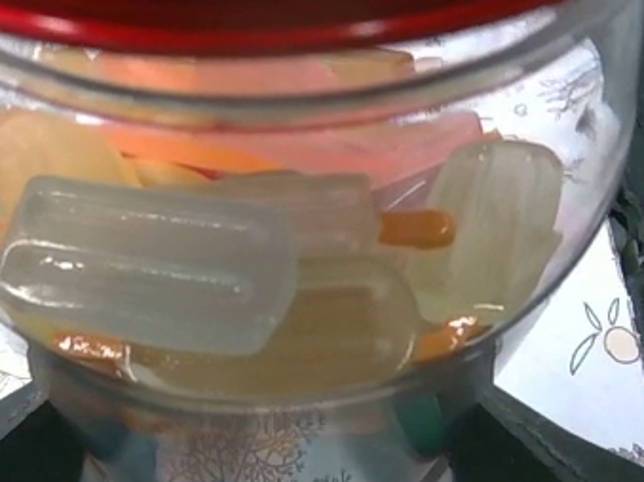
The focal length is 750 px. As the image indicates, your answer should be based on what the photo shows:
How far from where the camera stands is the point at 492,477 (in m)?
0.118

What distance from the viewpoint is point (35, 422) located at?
11.2 centimetres

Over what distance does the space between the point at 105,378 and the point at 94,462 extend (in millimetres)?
69

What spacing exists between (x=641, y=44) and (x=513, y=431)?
0.144 meters

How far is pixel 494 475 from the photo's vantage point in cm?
11.7

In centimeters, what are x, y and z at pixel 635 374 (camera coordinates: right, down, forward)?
(6.6, 2.8, 15.9)

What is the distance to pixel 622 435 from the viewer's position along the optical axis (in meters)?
0.152

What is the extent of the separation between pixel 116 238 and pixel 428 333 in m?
0.033

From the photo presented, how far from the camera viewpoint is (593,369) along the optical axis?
0.523 feet

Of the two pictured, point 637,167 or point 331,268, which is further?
point 637,167

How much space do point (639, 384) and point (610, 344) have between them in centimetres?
1.0

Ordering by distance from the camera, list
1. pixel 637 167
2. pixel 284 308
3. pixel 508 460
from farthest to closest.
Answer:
pixel 637 167 > pixel 508 460 > pixel 284 308

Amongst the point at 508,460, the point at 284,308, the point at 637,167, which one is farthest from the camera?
the point at 637,167

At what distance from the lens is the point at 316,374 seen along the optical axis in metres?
0.076

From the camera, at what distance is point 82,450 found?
0.455 ft

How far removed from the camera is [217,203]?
0.070 meters

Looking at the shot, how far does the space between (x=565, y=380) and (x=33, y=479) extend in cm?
10.7

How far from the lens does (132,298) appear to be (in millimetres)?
71

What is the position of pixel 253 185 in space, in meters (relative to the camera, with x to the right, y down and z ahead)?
(-0.007, -0.005, 0.071)

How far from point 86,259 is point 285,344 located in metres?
0.021

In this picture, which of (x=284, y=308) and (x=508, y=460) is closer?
(x=284, y=308)

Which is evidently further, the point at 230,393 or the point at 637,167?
the point at 637,167

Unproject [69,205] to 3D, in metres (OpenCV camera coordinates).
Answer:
(-0.025, -0.003, 0.072)
